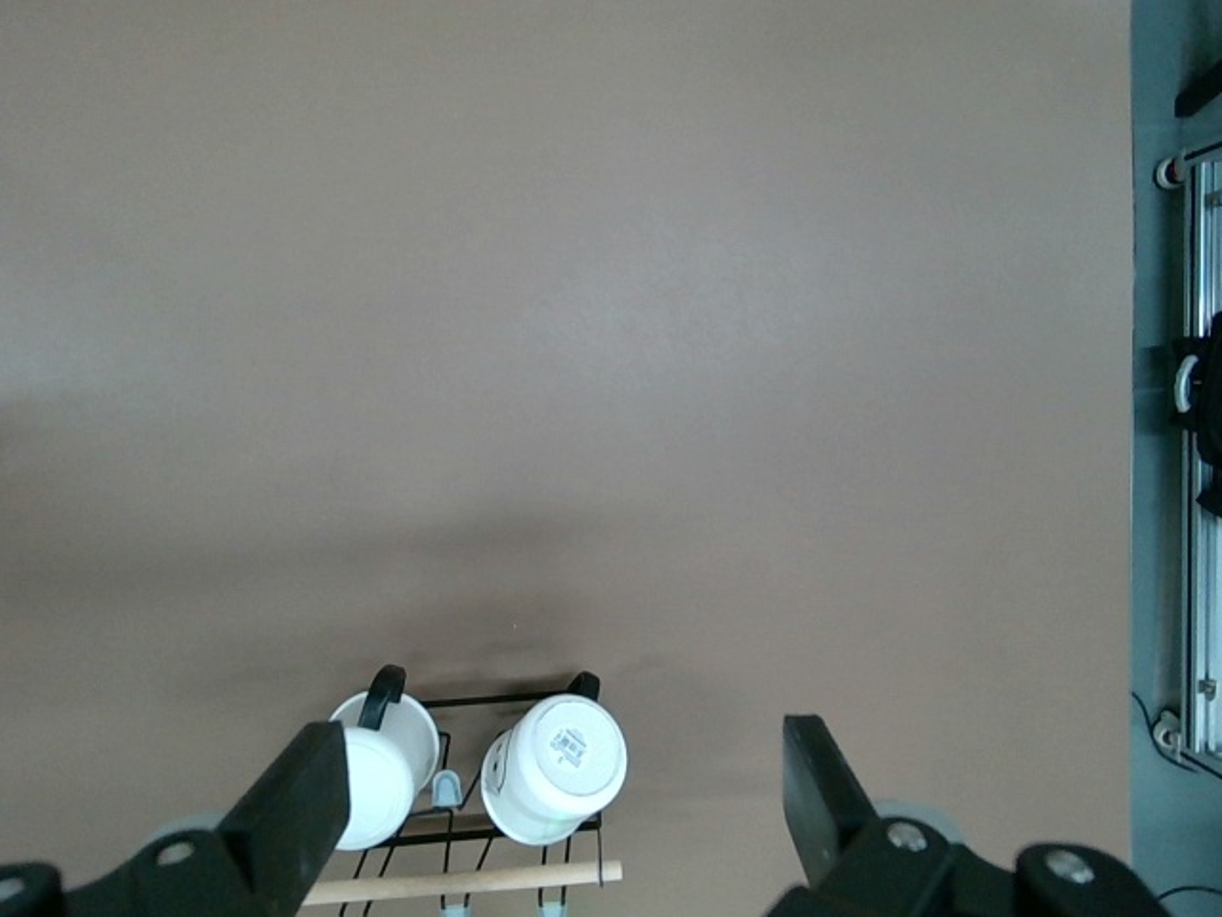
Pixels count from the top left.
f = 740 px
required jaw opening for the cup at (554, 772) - 0.081 metres
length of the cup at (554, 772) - 0.125 metres
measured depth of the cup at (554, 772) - 0.528 metres
